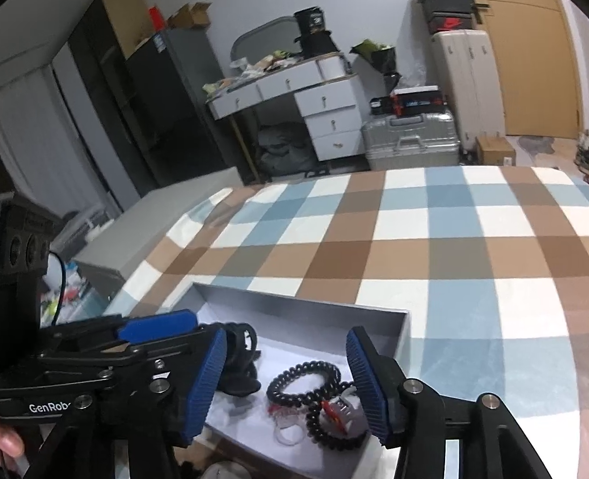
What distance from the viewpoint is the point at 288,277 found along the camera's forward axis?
0.296 metres

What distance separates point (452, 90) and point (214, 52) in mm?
1804

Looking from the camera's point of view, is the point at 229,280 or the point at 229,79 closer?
the point at 229,280

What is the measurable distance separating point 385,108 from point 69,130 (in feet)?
10.738

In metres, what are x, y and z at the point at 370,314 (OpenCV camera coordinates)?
(0.043, 0.042, 0.148)

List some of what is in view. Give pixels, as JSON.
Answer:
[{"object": "clear ring", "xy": [287, 433]}, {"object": "black coiled hair tie", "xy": [307, 379]}]

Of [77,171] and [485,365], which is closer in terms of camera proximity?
[485,365]

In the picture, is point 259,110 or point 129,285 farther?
point 259,110

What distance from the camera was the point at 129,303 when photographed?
358mm

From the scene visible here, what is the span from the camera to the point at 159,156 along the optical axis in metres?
2.204

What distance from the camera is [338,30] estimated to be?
1.472 meters

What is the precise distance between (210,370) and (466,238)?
0.270 m

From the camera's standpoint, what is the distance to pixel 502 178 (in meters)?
0.311

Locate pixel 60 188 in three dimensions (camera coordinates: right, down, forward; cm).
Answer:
(-271.5, -65.8, 231.1)

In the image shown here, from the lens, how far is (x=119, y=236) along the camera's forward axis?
54.2 centimetres

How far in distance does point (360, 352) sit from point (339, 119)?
1.592 m

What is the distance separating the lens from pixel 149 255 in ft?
1.368

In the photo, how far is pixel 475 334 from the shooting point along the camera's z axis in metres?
0.164
